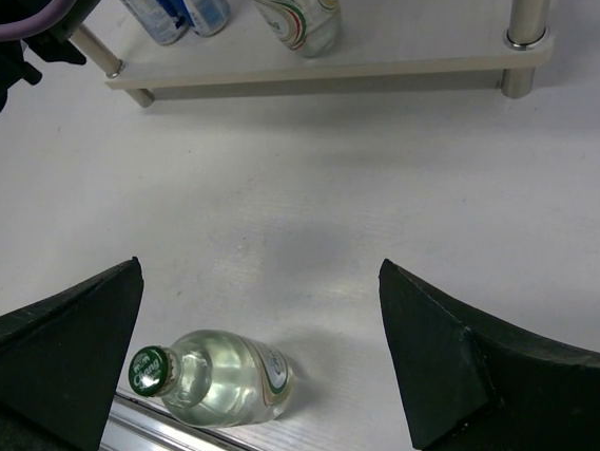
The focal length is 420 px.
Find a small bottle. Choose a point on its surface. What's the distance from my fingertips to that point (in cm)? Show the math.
Where the fingertips would meet: at (258, 273), depth: about 14.9 cm
Small bottle: at (216, 377), depth: about 25.5 cm
Forward = object depth - fingertip depth = 25.5 - 14.9 = 10.6 cm
Right of the fingertips: about -3.0 cm
Down from the fingertips: about 7.7 cm
Total distance = sqrt(forward^2 + right^2 + down^2) = sqrt(10.6^2 + (-3.0)^2 + 7.7^2) = 13.4 cm
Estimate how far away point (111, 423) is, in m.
0.416
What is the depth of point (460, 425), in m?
0.083
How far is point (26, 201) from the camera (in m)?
0.616
